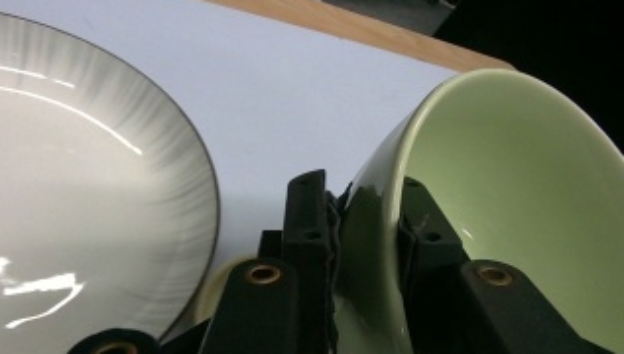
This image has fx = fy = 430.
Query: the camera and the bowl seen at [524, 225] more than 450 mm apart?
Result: nope
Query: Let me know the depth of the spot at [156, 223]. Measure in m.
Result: 0.196 m
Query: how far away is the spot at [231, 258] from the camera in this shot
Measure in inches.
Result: 8.3 in
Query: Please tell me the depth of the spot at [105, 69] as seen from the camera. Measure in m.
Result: 0.218 m
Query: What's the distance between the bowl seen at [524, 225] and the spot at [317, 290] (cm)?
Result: 14.4 cm
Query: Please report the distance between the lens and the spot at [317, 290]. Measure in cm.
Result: 7.9 cm
